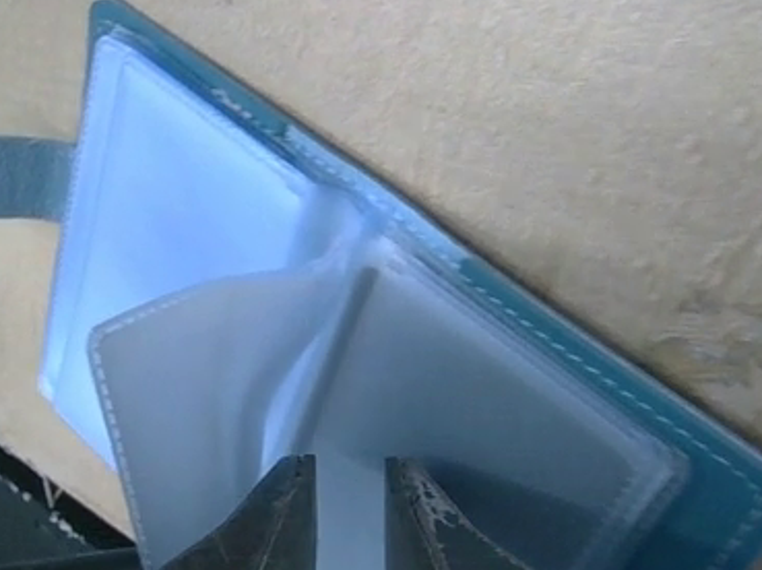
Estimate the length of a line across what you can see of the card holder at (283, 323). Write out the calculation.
Physical size ~ 6.9 cm
Opposite edges: (143, 552), (427, 216)
Size in the image = sqrt((427 - 143)**2 + (552 - 216)**2) = 440 px
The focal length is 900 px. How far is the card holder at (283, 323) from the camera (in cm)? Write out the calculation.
Depth = focal length * physical size / size in the image = 900 * 6.9 / 440 = 14.1 cm
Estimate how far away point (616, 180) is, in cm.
12.4
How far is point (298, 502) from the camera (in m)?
0.119
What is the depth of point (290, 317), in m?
0.154
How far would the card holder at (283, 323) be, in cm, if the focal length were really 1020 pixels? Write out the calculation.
Depth = focal length * physical size / size in the image = 1020 * 6.9 / 440 = 16.0 cm
